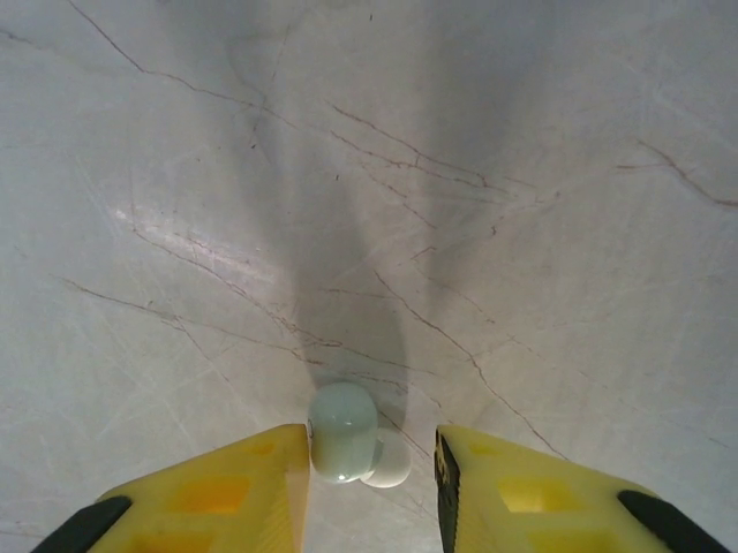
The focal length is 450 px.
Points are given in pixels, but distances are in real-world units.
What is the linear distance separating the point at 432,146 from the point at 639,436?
3.01 inches

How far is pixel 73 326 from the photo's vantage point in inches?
4.08

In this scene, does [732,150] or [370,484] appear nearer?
[732,150]

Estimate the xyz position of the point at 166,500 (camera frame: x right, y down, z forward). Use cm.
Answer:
(-2.8, 3.2, 6.4)

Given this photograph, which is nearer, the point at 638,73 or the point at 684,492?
the point at 638,73

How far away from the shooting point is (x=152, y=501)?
6.3 centimetres

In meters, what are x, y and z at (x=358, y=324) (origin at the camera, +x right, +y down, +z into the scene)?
(-0.001, 0.010, 0.095)

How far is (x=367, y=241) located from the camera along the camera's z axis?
89 mm

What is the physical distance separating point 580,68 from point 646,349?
0.183 ft

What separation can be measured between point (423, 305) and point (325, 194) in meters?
0.030

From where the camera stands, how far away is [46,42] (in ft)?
0.271

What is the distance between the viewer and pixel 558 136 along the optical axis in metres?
0.079

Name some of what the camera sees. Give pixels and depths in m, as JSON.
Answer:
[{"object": "loose earbud", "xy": [343, 431], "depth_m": 0.093}]

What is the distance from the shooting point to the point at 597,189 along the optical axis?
3.18 inches

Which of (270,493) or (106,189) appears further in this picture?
(106,189)

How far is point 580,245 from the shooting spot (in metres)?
0.085

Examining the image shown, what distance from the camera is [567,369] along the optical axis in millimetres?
94
